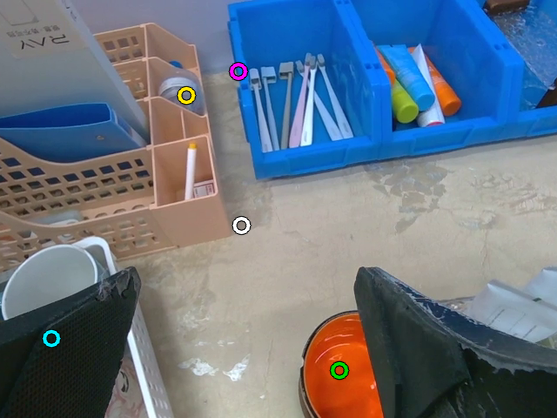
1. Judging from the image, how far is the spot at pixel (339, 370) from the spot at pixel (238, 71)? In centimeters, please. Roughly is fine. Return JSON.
{"value_cm": 33}
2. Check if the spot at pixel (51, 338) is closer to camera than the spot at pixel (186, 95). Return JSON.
{"value": true}
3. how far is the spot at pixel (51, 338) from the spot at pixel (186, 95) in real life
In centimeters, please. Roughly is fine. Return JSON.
{"value_cm": 43}
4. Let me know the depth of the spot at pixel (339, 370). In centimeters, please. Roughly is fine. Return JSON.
{"value_cm": 33}
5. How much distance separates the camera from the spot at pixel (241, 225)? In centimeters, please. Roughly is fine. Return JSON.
{"value_cm": 45}
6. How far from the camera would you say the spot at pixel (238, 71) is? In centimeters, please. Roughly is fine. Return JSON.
{"value_cm": 43}
